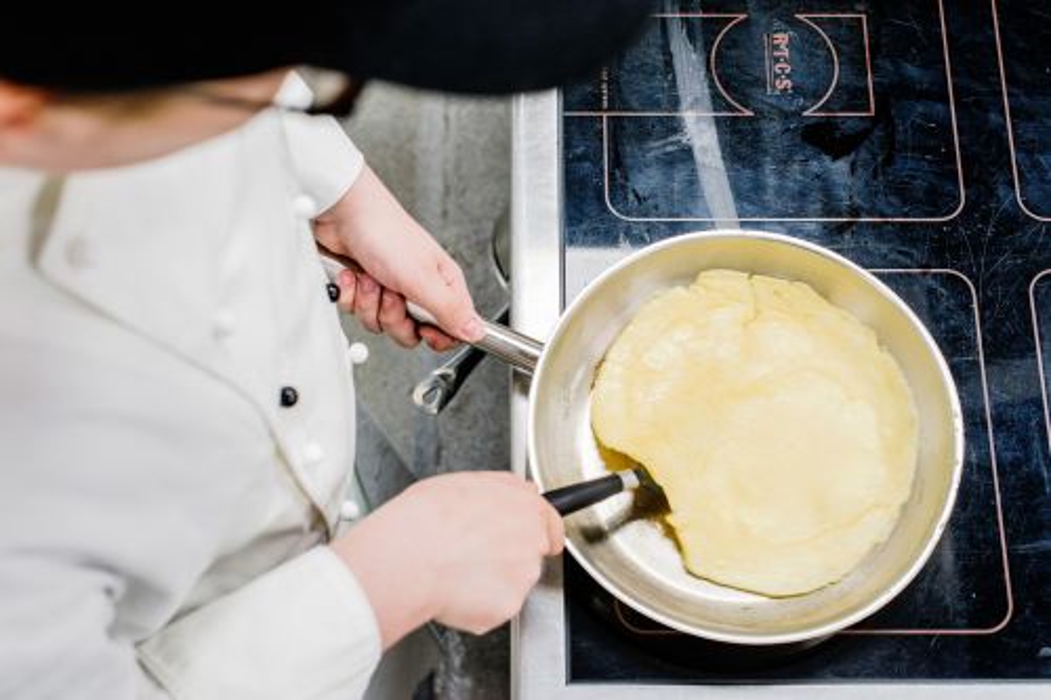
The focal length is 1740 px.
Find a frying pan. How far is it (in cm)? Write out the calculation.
Pixel: (637, 534)
Edge pixels: (415, 312), (940, 534)
Apparent size = sqrt((940 - 415)^2 + (534 - 312)^2) = 570 px
Actual size ≈ 42.5 cm
Depth = focal length * actual size / apparent size = 1740 * 42.5 / 570 = 129.7 cm
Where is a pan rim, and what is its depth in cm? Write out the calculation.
Pixel: (915, 326)
Edge pixels: (604, 272), (898, 591)
Apparent size = sqrt((898 - 604)^2 + (591 - 272)^2) = 434 px
Actual size ≈ 29.9 cm
Depth = focal length * actual size / apparent size = 1740 * 29.9 / 434 = 119.9 cm
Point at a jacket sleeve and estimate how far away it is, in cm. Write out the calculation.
Pixel: (318, 150)
Edge pixels: (289, 76), (339, 198)
Apparent size = sqrt((339 - 289)^2 + (198 - 76)^2) = 132 px
Actual size ≈ 9.5 cm
Depth = focal length * actual size / apparent size = 1740 * 9.5 / 132 = 125.2 cm
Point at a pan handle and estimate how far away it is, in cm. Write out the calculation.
Pixel: (486, 343)
Edge pixels: (318, 251), (539, 360)
Apparent size = sqrt((539 - 318)^2 + (360 - 251)^2) = 246 px
Actual size ≈ 18.5 cm
Depth = focal length * actual size / apparent size = 1740 * 18.5 / 246 = 130.9 cm
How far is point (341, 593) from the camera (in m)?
1.128
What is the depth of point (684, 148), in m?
1.413
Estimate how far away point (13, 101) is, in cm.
83.2
